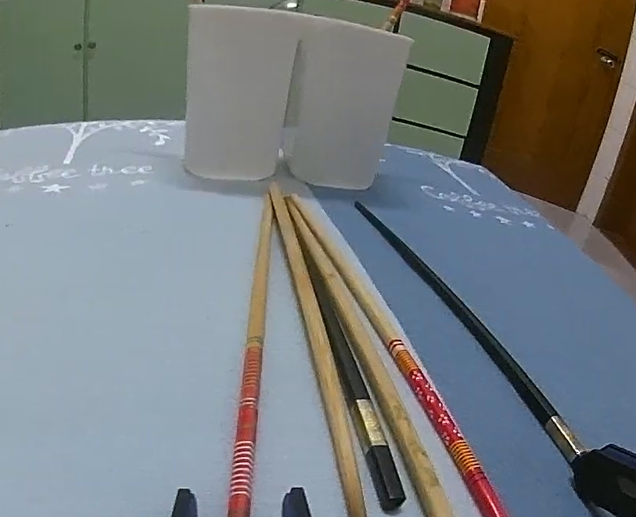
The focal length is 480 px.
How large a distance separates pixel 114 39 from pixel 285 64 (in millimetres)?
1792

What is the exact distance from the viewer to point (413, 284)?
0.253 m

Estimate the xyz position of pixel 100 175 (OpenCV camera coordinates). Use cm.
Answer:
(-14.7, -6.4, 31.0)

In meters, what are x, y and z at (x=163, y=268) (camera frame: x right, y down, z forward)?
(-0.073, 0.003, 0.220)

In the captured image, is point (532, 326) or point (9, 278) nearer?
point (9, 278)

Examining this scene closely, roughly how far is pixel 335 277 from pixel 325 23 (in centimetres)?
17.6

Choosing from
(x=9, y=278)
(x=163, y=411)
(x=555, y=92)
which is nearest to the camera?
(x=163, y=411)

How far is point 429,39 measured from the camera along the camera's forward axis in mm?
1739

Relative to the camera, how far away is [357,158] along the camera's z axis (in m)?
0.353

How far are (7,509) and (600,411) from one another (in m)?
0.248

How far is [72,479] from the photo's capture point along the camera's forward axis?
114 mm

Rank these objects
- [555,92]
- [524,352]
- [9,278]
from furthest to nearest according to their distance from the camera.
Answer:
[555,92], [524,352], [9,278]

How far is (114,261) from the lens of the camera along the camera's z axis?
0.717 feet

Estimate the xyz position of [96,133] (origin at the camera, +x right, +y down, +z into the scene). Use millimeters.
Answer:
(-189, -121, 388)

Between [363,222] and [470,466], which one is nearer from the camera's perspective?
[470,466]

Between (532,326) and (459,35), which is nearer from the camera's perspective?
(532,326)

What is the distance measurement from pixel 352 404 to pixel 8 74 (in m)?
2.251

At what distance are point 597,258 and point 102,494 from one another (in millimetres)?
2405

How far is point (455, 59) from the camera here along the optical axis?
1.774 metres

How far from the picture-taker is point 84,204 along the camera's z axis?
269 millimetres

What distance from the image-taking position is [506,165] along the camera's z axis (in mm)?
2562

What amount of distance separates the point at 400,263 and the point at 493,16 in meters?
2.456

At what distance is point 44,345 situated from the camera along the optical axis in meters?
0.159
